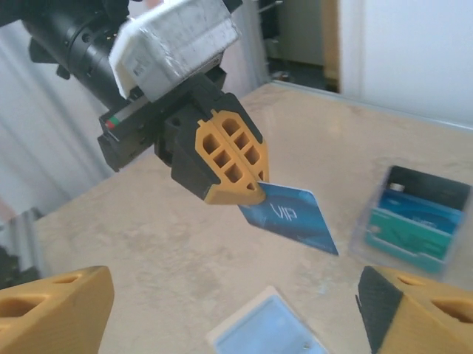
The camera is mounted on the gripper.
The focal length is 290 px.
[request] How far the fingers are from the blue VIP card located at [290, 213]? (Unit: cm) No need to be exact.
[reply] 10 centimeters.
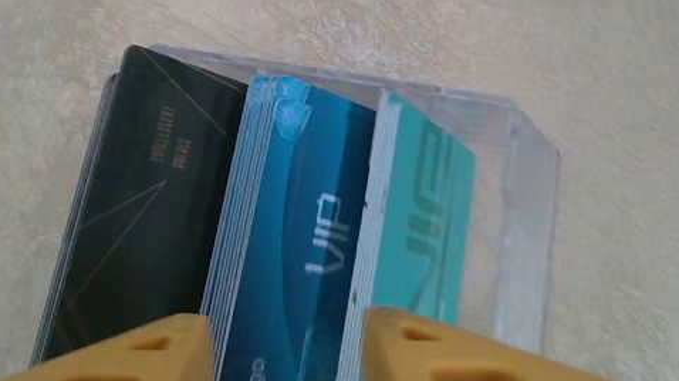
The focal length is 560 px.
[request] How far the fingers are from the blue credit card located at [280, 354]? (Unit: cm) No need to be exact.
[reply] 4 centimeters.
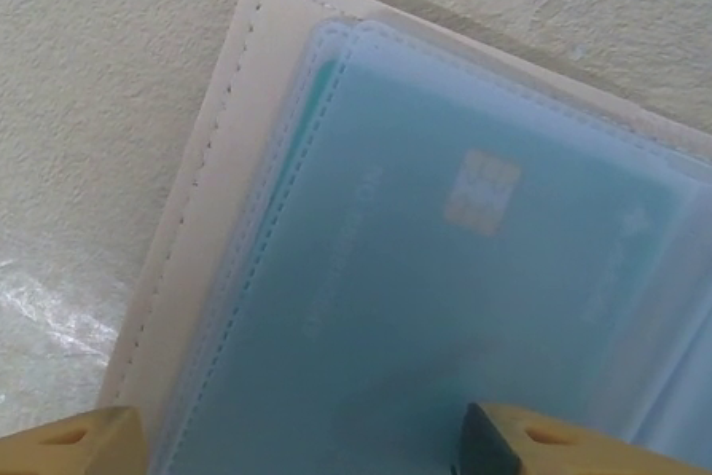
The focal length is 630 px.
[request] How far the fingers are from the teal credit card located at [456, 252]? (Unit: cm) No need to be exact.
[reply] 4 centimeters.
